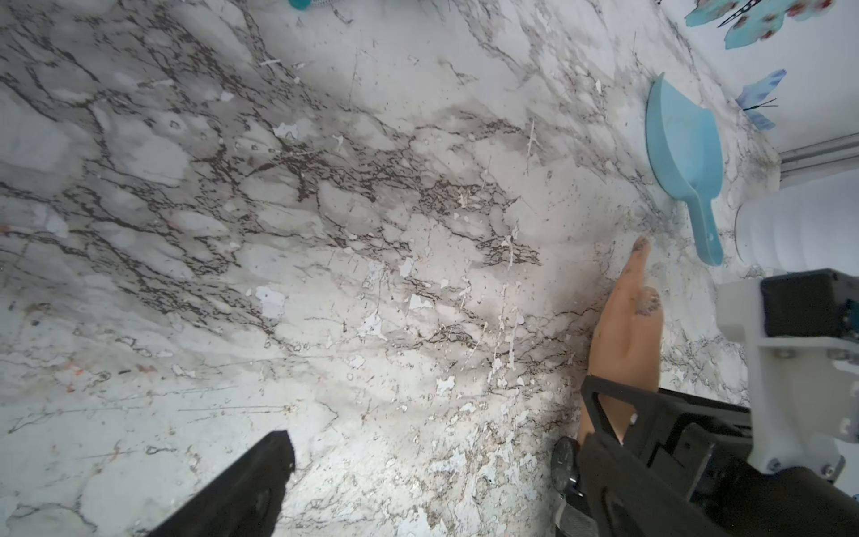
Up or down, in the image from the gripper's camera, to point the fingers at the watch at (x=563, y=462)? Answer in a sentence.
In my own camera frame, to point at the watch at (x=563, y=462) I have to go down.
Sideways distance, fingertips to the watch at (x=563, y=462)? Measure in centimetres. Answer in a sentence.
The lateral move that lines the hand up with the watch at (x=563, y=462) is 10.8 centimetres right.
how far forward must the claw go to be level with the watch at (x=563, y=462)
Measure in centimetres. Answer in a sentence.
Projected onto the approach axis, the distance from the fingertips to the watch at (x=563, y=462) comes to 9.4 centimetres.
